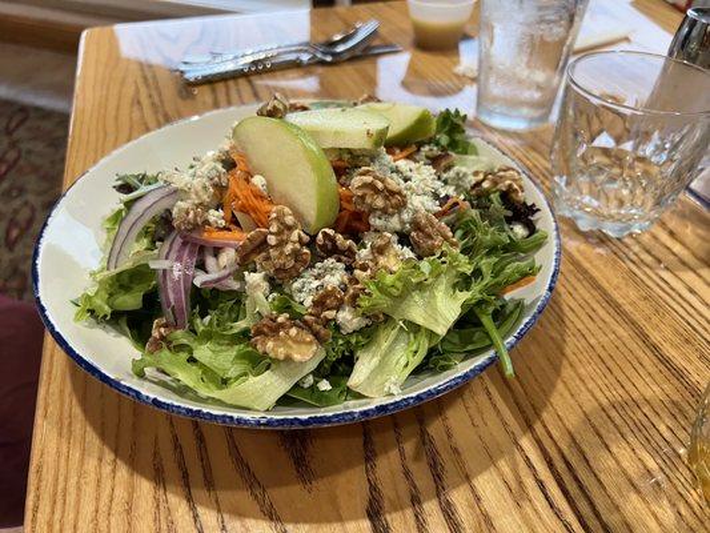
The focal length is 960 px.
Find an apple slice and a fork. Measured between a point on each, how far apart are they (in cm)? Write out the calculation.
Apple slice: pixel (291, 169), depth: about 50.2 cm
Fork: pixel (284, 57), depth: about 79.2 cm
Offset in the image plane: about 12.4 cm
Depth offset = 79.2 - 50.2 = 29.0 cm
Straight-line distance = sqrt(offset in the image plane^2 + depth offset^2) = sqrt(12.4^2 + 29.0^2) = 31.5 cm
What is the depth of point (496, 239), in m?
0.508
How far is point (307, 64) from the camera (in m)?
0.795
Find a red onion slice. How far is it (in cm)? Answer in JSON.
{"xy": [163, 275], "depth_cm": 49.8}
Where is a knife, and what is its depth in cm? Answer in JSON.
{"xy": [269, 65], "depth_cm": 78.3}
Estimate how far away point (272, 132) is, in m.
0.509
